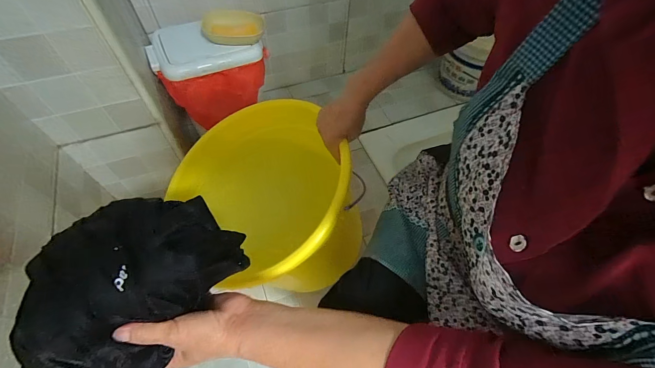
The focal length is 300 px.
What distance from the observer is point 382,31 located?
1.204 meters

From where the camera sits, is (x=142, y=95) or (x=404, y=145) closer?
(x=142, y=95)

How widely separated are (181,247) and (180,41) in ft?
2.097

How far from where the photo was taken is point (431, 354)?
0.235 metres

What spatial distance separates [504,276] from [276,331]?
204mm

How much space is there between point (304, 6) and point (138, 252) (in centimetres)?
95.1

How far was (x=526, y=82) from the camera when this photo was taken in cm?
21.2

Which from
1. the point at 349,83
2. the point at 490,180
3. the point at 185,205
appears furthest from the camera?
the point at 349,83

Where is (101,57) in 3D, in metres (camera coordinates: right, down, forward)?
(-0.396, -0.222, 0.532)

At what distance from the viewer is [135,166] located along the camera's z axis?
0.756 metres

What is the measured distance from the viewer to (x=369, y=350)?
0.832ft

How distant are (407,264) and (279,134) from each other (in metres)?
0.428

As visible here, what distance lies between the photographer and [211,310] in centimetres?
31.4

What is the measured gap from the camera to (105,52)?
52.9 centimetres

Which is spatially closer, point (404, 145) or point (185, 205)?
point (185, 205)

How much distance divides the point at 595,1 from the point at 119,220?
0.423 metres

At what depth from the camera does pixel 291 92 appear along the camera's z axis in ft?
4.113

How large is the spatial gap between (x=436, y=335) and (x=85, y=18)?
2.131 feet

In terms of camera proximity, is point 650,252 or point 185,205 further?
point 185,205

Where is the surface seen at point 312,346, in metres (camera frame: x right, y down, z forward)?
(-0.013, 0.143, 0.267)

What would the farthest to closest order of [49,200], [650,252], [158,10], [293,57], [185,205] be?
1. [293,57]
2. [158,10]
3. [49,200]
4. [185,205]
5. [650,252]

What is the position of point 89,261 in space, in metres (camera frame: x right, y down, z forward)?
(-0.228, 0.075, 0.292)

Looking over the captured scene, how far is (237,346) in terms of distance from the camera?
29.3 centimetres
